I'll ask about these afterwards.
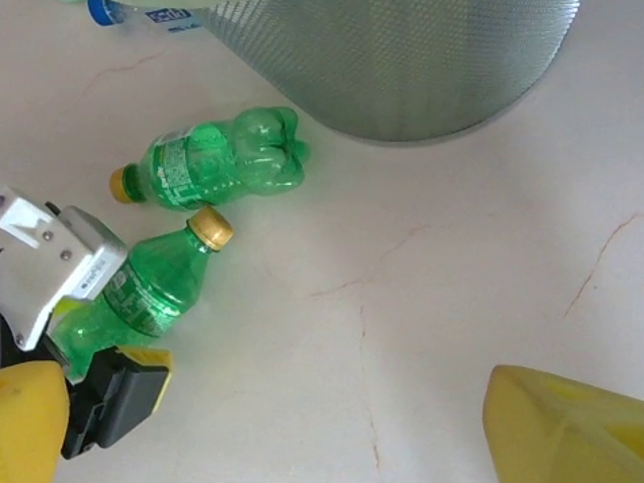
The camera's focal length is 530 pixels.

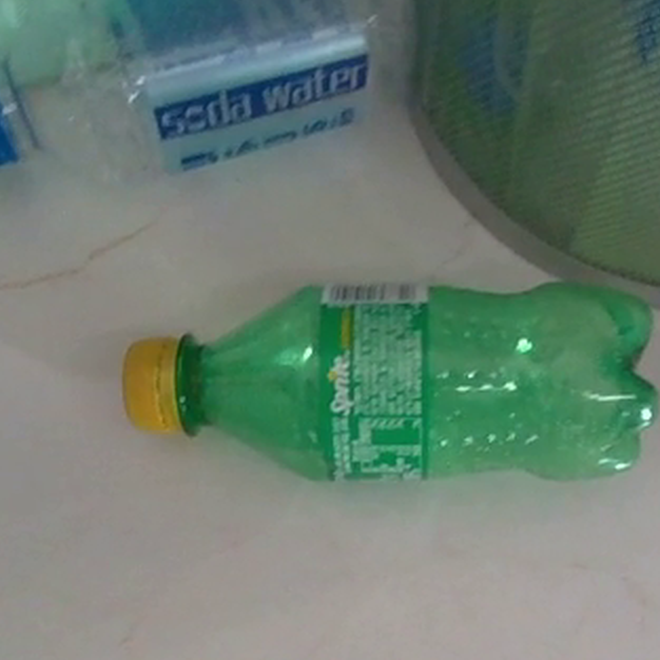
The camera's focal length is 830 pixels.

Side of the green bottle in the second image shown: right.
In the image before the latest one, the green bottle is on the left.
